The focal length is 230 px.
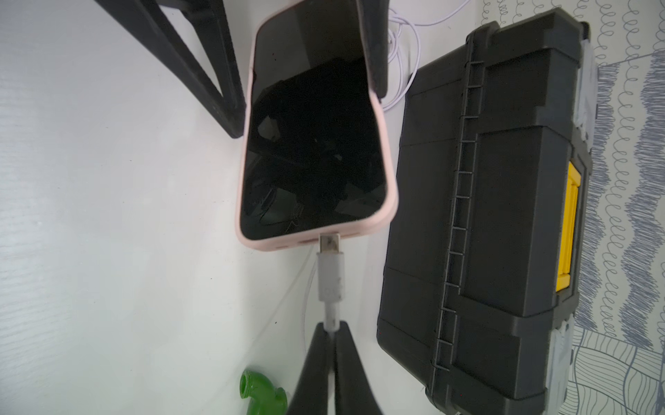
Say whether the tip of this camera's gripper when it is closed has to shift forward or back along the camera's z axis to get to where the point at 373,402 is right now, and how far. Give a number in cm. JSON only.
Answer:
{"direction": "back", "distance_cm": 3.6}

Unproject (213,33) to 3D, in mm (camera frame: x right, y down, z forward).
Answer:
(-65, -90, 132)

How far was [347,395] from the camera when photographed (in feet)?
0.201

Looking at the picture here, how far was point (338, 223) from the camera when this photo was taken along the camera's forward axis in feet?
0.319

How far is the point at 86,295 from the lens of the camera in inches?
6.41

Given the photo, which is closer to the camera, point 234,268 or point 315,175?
point 315,175

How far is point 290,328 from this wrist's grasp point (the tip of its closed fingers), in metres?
0.194

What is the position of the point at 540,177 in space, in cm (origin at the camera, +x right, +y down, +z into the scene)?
(19.9, -2.3, 21.8)

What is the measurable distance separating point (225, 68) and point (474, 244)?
0.896 feet

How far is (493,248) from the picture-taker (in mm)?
239

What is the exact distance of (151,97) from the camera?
178 millimetres

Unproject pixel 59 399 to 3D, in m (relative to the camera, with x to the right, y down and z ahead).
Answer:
(-0.183, 0.124, 0.158)

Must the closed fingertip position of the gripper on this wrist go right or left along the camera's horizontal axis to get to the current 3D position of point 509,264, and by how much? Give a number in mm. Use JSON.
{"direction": "right", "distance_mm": 176}

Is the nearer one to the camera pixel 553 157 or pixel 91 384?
pixel 91 384

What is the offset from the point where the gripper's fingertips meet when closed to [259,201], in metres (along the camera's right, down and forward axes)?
(-0.035, -0.052, 0.021)

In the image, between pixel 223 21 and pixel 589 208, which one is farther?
pixel 589 208

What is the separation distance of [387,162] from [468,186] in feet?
0.676

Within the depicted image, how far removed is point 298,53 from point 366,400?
15.1 cm

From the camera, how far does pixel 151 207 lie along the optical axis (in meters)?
0.182

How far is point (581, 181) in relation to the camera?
27.2cm

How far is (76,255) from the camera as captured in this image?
15.9cm

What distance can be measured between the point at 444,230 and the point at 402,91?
206 mm

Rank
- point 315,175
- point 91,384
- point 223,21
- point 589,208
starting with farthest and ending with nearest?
point 589,208
point 91,384
point 223,21
point 315,175

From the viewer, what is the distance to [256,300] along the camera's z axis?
239 millimetres

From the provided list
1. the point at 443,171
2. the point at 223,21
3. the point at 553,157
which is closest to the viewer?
the point at 223,21

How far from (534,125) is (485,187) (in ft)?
0.218

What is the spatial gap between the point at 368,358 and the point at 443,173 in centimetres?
27.3
